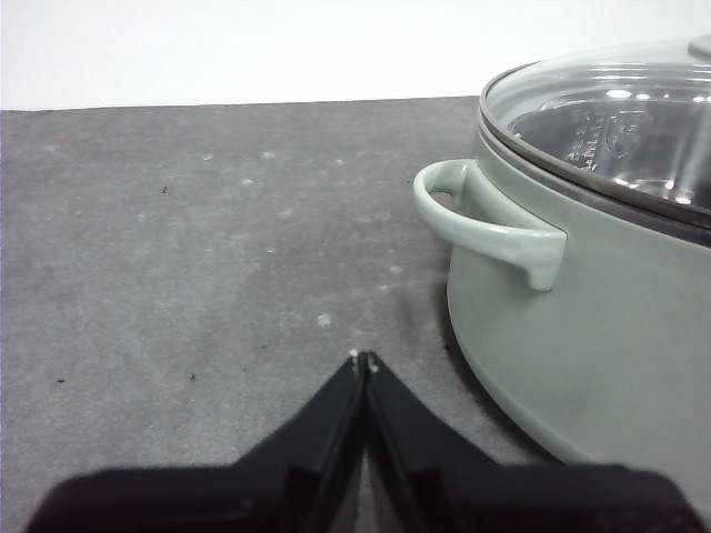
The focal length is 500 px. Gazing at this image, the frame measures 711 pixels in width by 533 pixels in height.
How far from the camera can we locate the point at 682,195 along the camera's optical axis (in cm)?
33.3

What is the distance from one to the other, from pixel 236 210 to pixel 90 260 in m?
0.126

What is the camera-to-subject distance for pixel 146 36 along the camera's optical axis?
2.224 feet

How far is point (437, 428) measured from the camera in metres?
0.090

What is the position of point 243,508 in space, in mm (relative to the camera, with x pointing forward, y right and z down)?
(52, -12, 25)

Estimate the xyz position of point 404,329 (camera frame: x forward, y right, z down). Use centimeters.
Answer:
(32.1, 2.6, 4.0)

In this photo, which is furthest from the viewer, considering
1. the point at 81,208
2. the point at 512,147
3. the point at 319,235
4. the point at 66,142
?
the point at 66,142

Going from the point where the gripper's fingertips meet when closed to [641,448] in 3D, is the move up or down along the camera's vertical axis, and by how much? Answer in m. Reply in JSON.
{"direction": "down", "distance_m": 0.039}

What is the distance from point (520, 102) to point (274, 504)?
273 millimetres

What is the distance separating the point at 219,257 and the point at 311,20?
444 mm

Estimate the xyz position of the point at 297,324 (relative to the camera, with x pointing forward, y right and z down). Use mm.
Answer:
(327, -43, 37)

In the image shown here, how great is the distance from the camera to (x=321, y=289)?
35.8cm

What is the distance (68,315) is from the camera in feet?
1.098

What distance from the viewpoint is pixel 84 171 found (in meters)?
0.532

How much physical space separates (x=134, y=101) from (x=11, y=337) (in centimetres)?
50.3

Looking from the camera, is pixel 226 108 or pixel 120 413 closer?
pixel 120 413

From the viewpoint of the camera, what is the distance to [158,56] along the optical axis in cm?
69.3

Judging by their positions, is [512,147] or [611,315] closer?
[611,315]

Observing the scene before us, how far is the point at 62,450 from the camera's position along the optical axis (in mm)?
250

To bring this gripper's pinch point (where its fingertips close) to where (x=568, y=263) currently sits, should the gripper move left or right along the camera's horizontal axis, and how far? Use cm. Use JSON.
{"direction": "right", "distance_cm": 7.3}

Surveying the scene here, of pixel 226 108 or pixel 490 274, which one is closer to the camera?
pixel 490 274

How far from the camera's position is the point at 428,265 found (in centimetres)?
38.2

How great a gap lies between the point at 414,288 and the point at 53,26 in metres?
0.632

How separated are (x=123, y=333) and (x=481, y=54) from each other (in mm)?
638

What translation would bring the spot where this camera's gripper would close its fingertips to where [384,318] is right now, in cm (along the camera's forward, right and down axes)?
(19.8, 1.4, 0.7)

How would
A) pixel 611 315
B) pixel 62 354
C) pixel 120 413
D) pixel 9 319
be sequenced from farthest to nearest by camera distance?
pixel 9 319
pixel 62 354
pixel 120 413
pixel 611 315

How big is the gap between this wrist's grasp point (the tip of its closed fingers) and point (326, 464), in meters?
0.054
